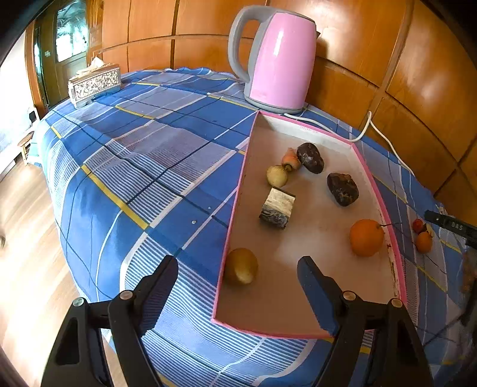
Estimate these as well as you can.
In image terms, the vertical direction the pink kettle must move to reach the pale round fruit seen at x=276, y=175 is down.
In image terms, the vertical direction the yellowish fruit seen at x=241, y=265 must move to reach the pink kettle is up.
Measured along the camera's axes, the move that sends the yellowish fruit seen at x=241, y=265 to where the cut block seen at x=278, y=208 is comes to 3.1 cm to the right, 3.7 cm up and 3.1 cm forward.
Pushing the cut block seen at x=278, y=208 to the pink kettle moves it, in depth from the camera, farther
Pushing the pale round fruit seen at x=276, y=175 to the yellowish fruit seen at x=241, y=265 moves it, in depth from the camera, closer
